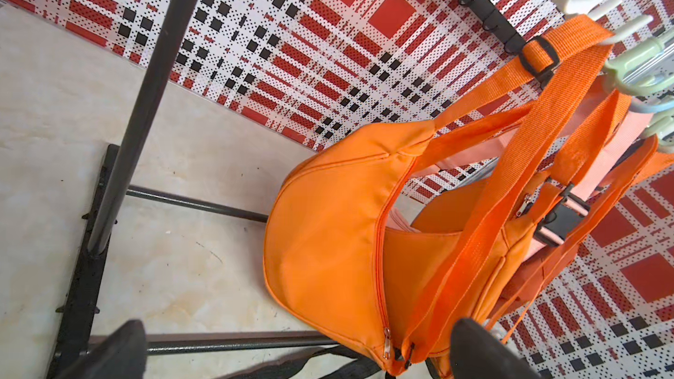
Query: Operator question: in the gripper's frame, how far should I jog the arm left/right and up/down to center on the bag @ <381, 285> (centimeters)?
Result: Right: 9.0 cm and down: 17.6 cm
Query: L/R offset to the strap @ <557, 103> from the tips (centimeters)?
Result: Right: 21.1 cm
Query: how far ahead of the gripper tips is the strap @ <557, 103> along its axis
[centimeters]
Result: 18.4 cm
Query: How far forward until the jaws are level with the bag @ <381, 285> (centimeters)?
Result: 18.0 cm
